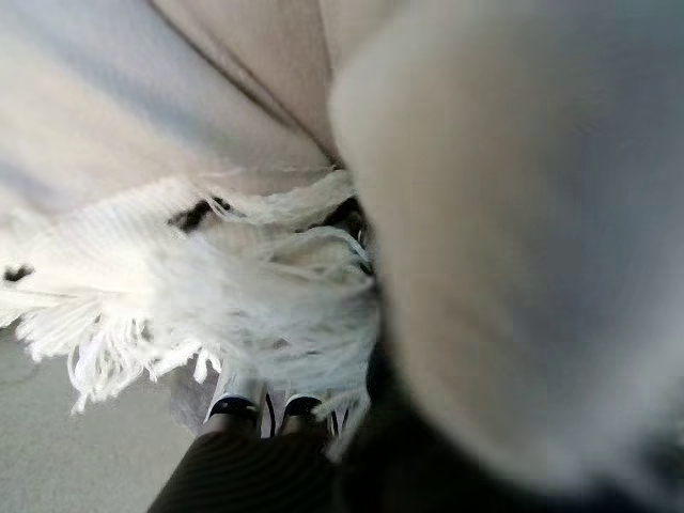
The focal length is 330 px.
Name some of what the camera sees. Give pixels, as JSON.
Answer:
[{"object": "fringe", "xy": [213, 310]}]

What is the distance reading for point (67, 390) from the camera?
46.0cm
